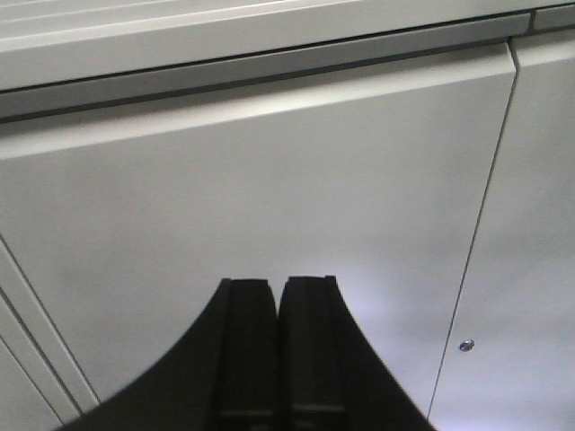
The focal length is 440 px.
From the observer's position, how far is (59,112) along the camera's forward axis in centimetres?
30.2

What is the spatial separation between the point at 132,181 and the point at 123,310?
0.482 ft

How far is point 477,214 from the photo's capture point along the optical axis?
1.446ft

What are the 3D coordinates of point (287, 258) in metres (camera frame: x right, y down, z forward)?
(0.010, 0.060, 0.419)

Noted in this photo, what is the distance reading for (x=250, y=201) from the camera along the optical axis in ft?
1.213

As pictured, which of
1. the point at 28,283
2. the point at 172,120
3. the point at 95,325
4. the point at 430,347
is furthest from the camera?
the point at 430,347

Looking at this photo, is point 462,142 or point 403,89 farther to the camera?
point 462,142

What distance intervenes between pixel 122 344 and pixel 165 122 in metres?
0.251

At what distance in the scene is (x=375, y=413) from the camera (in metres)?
0.065

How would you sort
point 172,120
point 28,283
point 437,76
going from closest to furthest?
point 172,120 → point 437,76 → point 28,283

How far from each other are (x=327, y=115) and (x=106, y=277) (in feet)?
0.769

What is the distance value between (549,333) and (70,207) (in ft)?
2.028

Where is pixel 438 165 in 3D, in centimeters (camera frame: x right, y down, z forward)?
(14.3, -2.6, 39.2)

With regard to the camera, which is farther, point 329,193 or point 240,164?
point 329,193

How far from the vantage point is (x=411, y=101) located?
347mm

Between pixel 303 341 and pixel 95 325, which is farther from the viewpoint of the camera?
pixel 95 325

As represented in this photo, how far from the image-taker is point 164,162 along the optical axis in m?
0.330

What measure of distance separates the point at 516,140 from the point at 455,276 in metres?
0.168

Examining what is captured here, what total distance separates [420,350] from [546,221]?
0.220 metres

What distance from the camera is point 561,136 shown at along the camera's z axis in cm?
40.5

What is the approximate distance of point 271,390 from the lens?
0.072 m

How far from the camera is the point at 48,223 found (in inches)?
13.41

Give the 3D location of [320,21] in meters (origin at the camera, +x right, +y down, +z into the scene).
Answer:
(0.028, -0.115, 0.295)
